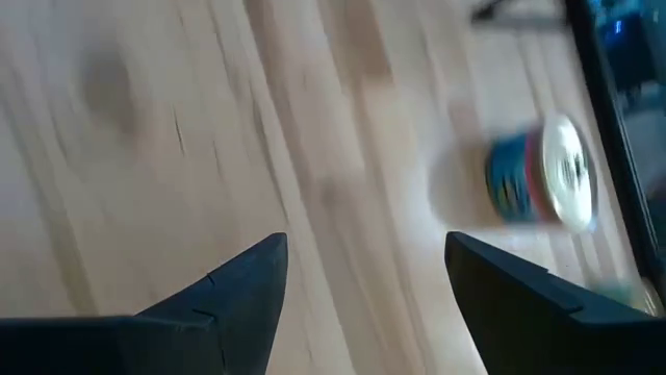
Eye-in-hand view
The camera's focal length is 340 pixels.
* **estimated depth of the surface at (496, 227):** 25.2 cm
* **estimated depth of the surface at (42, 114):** 11.4 cm
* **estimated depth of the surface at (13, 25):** 11.4 cm
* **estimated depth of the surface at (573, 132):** 25.4 cm
